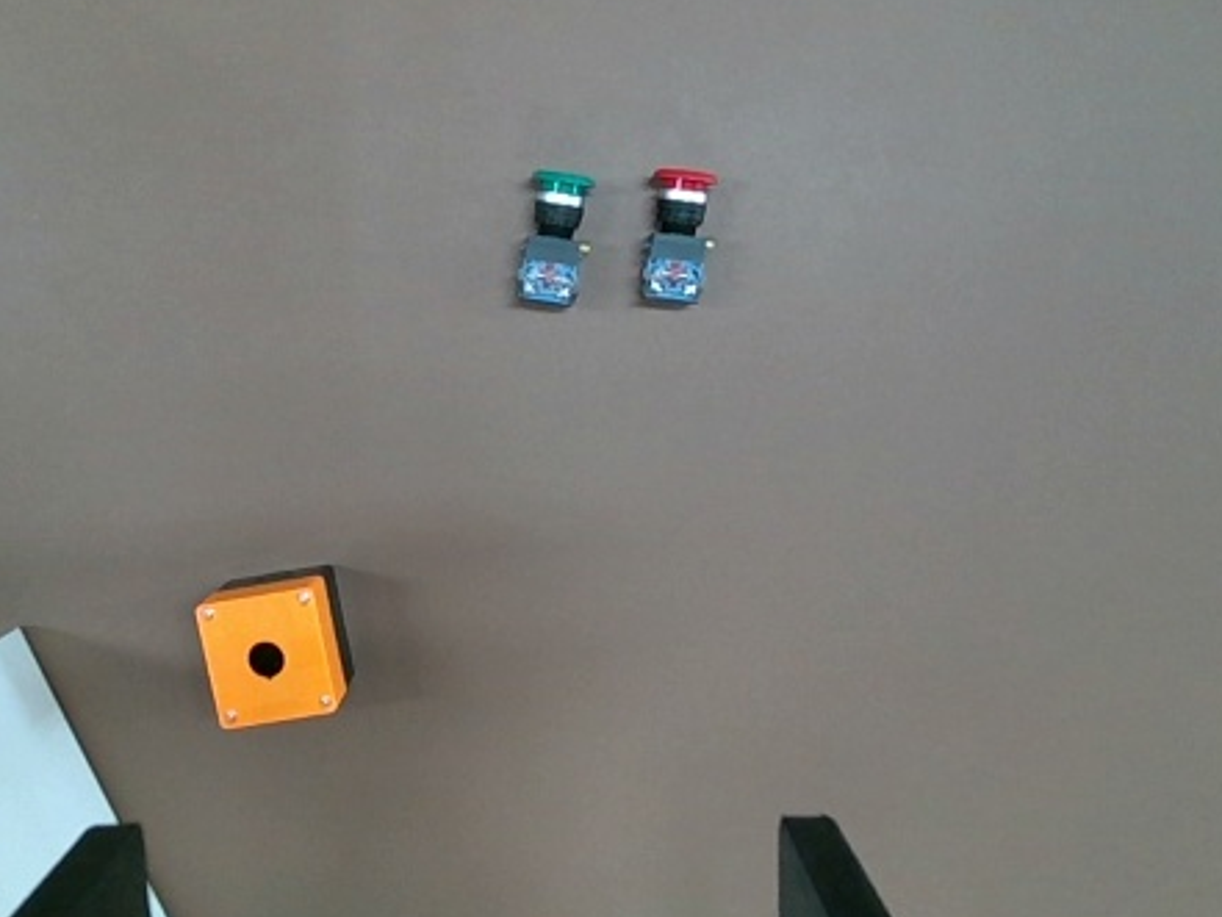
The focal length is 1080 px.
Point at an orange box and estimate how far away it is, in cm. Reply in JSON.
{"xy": [272, 630], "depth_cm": 63.5}
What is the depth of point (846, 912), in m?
0.121
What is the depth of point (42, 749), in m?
0.659
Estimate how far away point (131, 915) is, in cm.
14.5
